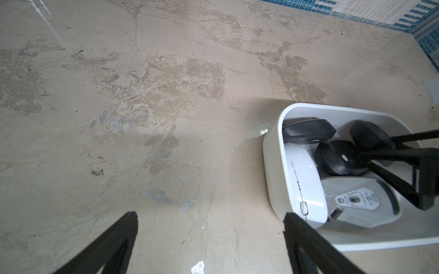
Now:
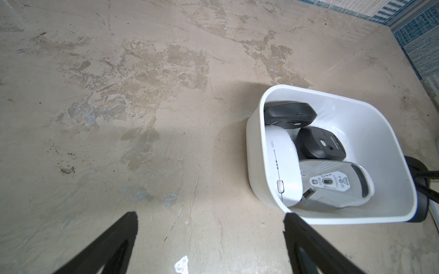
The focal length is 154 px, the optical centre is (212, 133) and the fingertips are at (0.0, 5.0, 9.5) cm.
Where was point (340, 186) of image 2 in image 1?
[368, 204]
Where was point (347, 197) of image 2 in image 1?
[377, 215]
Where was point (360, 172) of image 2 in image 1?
[387, 188]
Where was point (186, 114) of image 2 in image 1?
[203, 123]
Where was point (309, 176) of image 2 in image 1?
[334, 194]
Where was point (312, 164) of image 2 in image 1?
[336, 181]
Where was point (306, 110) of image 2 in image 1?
[325, 127]
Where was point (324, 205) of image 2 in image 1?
[354, 226]
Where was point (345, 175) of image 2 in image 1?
[372, 191]
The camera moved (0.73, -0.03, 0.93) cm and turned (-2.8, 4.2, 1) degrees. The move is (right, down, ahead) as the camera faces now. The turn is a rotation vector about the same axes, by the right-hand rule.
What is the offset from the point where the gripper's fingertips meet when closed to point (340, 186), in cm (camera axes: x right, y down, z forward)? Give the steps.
Match in image 1: (368, 204)
Lens distortion: small
Corrected for the turn = (368, 204) rotated by (2.8, -4.2, -1) degrees = (345, 188)
Parallax in x = 345 − 340 = 5 px, too small to triangulate
Estimated depth ≈ 20.3 cm
Right of the camera ≈ 17.0 cm
Down from the camera ≈ 6.6 cm
Offset = (right, down, depth) − fingertips = (17.0, 6.6, 20.3) − (0.0, 5.0, 9.5) = (17.0, 1.6, 10.8) cm
Between the fingers? no
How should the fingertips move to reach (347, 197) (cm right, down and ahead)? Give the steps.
Match in image 1: (377, 215)
Lens distortion: small
Corrected for the turn = (377, 215) rotated by (2.8, -4.2, -1) degrees = (352, 198)
Parallax in x = 352 − 347 = 5 px, too small to triangulate
Estimated depth ≈ 19.7 cm
Right of the camera ≈ 17.4 cm
Down from the camera ≈ 7.8 cm
Offset = (right, down, depth) − fingertips = (17.4, 7.8, 19.7) − (0.0, 5.0, 9.5) = (17.4, 2.8, 10.2) cm
Between the fingers? no
